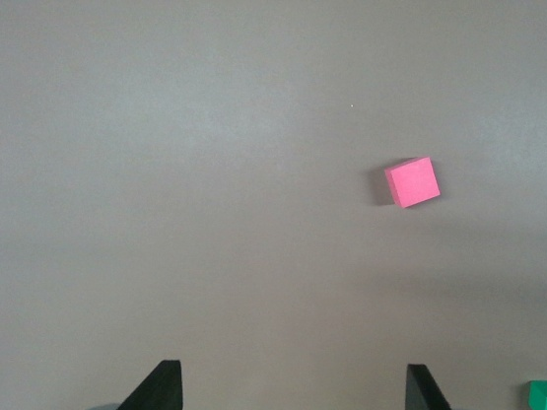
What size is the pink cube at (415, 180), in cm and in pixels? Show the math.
Real size: about 6.6 cm
Endpoints: (390, 189), (434, 175)
Apparent size = sqrt((434 - 390)^2 + (189 - 175)^2) = 46 px
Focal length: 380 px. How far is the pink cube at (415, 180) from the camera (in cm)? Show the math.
Distance from the camera = focal length * real size / apparent size = 380 * 6.6 / 46 = 54.5 cm
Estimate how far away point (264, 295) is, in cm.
66.2
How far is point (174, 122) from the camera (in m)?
0.61
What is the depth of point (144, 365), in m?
0.70
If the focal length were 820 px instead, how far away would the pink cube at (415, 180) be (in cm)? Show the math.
Distance from the camera = focal length * real size / apparent size = 820 * 6.6 / 46 = 117.7 cm
